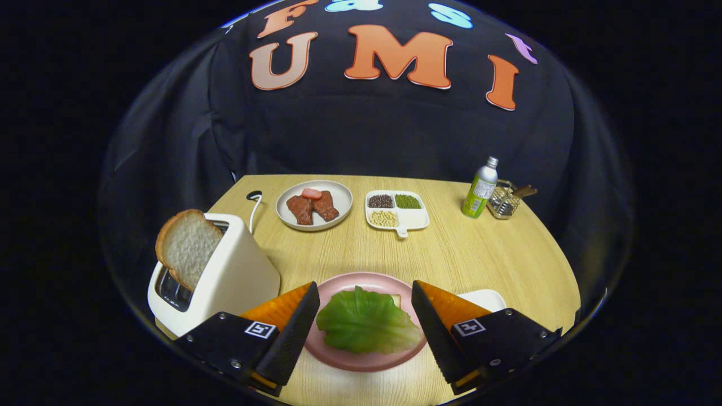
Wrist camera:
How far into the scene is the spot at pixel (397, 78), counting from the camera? 465 millimetres
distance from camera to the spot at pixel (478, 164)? 670 millimetres
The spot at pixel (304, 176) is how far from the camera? 625 millimetres
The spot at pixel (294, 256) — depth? 348 millimetres
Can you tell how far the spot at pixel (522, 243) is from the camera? 384 millimetres
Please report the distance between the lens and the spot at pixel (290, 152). 720 millimetres
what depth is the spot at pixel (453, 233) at 426 millimetres
